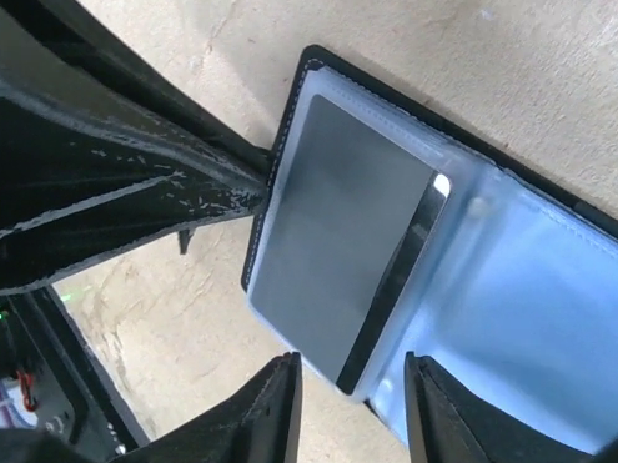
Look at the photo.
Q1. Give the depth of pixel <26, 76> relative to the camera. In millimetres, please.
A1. About 107 millimetres

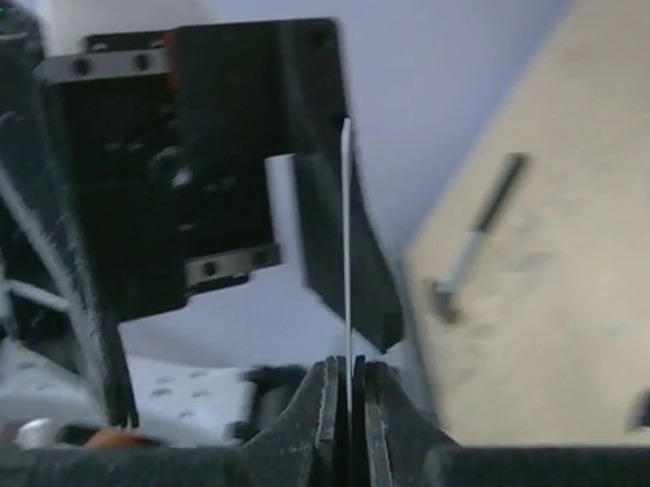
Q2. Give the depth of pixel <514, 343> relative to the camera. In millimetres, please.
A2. About 517 millimetres

